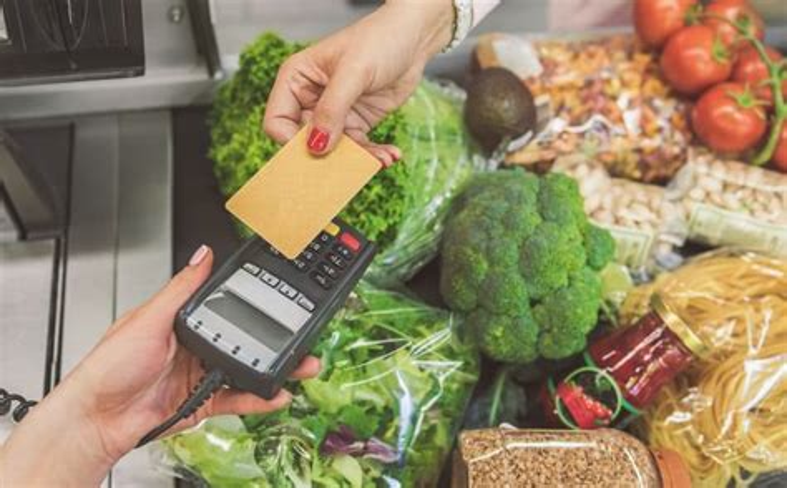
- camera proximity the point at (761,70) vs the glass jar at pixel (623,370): The glass jar at pixel (623,370)
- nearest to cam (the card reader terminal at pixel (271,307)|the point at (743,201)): The card reader terminal at pixel (271,307)
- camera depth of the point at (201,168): 120 centimetres
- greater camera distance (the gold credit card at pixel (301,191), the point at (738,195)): The point at (738,195)
